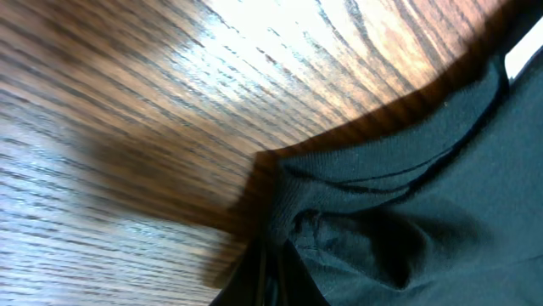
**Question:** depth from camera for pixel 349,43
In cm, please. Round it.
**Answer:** 8 cm.

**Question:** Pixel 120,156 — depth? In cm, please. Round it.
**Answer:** 7 cm.

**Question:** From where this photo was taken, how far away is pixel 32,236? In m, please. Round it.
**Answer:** 0.07 m.

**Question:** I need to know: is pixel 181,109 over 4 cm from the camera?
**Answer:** Yes.

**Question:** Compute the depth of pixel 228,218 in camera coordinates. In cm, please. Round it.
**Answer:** 9 cm.

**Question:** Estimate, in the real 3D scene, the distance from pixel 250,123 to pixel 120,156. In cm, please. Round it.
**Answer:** 3 cm.

